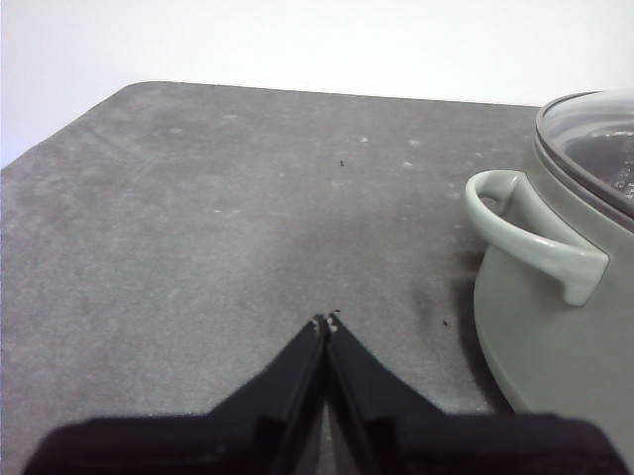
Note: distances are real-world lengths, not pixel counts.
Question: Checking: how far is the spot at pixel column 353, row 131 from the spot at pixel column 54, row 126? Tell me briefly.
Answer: Around 54.1 centimeters.

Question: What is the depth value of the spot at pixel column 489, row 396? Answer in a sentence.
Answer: Its depth is about 25.6 centimeters.

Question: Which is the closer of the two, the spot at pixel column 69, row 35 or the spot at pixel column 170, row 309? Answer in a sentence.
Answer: The spot at pixel column 170, row 309 is closer to the camera.

